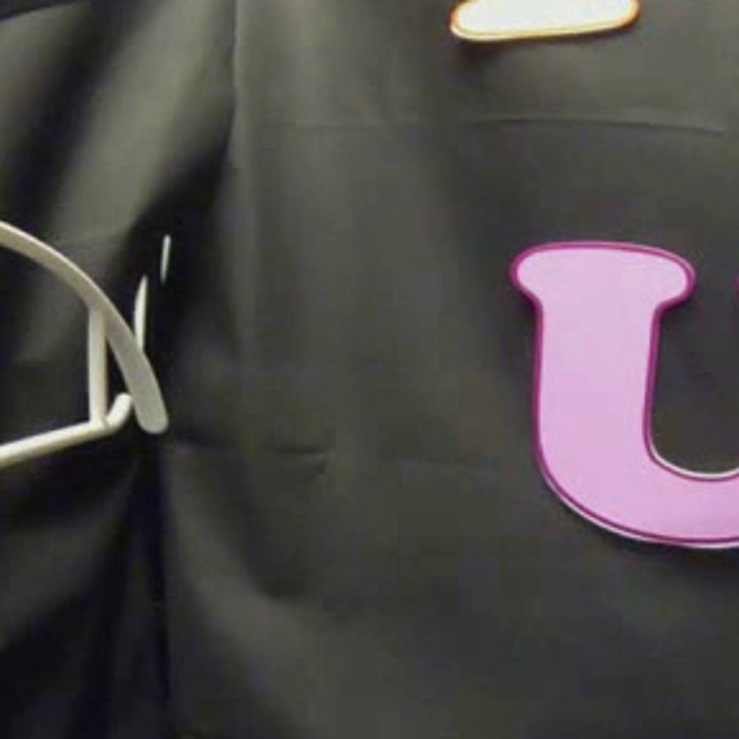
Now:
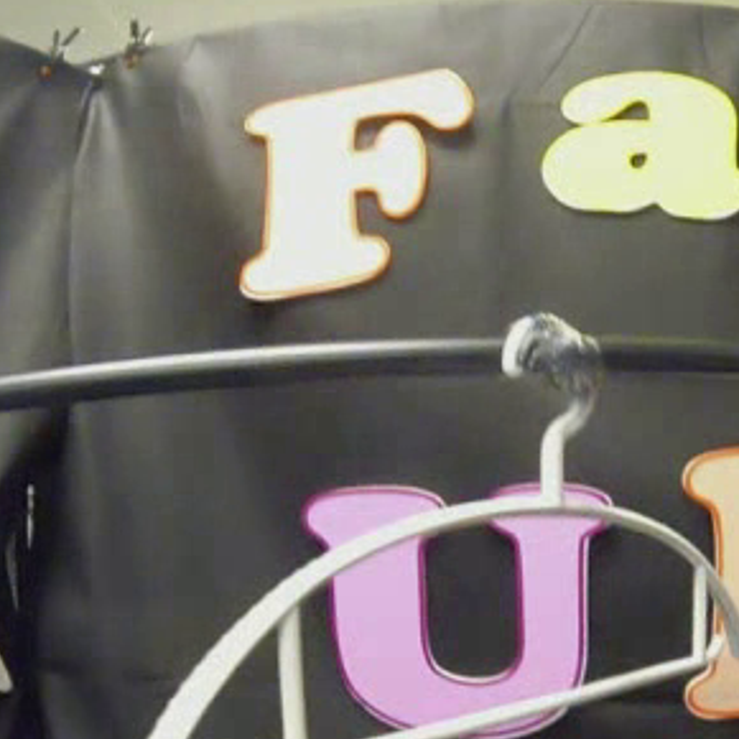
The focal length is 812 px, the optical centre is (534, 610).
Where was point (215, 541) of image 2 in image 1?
[398, 295]
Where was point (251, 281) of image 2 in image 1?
[465, 21]
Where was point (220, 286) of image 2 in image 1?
[425, 26]
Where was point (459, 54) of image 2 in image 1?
out of view
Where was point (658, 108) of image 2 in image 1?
out of view
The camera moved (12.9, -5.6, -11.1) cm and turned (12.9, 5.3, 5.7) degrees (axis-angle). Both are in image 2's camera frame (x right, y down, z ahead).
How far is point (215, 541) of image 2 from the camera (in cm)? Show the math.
Match in image 1: (398, 295)
Lens distortion: too large to triangulate
Depth ≈ 76.3 cm
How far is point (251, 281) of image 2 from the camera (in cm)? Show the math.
Match in image 1: (465, 21)
Lens distortion: too large to triangulate
Depth ≈ 75.8 cm
